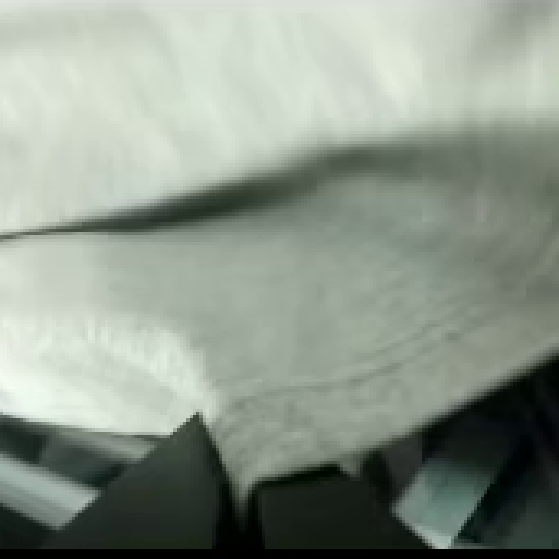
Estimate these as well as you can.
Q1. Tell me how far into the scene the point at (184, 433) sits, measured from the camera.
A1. Roughly 138mm

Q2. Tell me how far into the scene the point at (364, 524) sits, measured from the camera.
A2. Roughly 104mm

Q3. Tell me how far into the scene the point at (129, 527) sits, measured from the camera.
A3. Roughly 98mm

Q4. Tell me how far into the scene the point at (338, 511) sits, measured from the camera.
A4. Roughly 107mm

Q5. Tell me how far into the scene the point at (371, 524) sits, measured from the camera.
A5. Roughly 104mm

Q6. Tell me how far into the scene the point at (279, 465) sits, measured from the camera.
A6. Roughly 125mm

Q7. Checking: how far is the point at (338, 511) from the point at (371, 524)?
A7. Roughly 6mm

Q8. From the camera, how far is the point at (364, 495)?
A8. Roughly 115mm

